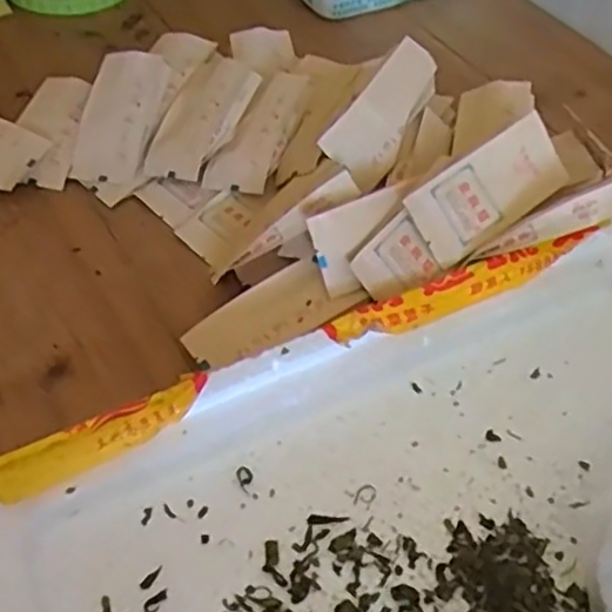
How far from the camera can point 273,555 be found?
367 millimetres

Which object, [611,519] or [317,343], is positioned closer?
[611,519]

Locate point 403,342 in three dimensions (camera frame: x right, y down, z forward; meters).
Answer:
(0.056, 0.021, 0.431)

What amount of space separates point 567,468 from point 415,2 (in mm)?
558

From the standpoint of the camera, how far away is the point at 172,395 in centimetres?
38.6

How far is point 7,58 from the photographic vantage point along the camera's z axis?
670 millimetres

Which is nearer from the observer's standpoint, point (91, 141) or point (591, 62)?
point (91, 141)

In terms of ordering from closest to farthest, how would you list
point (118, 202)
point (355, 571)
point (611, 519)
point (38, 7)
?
point (611, 519) < point (355, 571) < point (118, 202) < point (38, 7)

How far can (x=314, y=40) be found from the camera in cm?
74.4

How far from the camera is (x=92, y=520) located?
366 millimetres

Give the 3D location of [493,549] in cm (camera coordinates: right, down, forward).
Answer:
(9.5, 12.3, 37.4)

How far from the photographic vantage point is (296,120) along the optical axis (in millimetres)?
556

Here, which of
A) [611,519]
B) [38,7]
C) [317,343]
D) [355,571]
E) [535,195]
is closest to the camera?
[611,519]

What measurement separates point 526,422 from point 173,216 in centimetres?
28.2

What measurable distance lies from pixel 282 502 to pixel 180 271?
18.6 cm

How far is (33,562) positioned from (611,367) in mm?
335

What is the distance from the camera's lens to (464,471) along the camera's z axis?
0.403 metres

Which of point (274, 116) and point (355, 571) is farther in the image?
point (274, 116)

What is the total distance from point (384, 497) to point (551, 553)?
0.088 m

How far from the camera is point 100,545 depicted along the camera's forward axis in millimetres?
361

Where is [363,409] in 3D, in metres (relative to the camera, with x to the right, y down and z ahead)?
(0.032, 0.058, 0.419)

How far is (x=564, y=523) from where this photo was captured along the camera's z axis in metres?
0.386

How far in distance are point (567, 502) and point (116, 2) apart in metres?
0.636
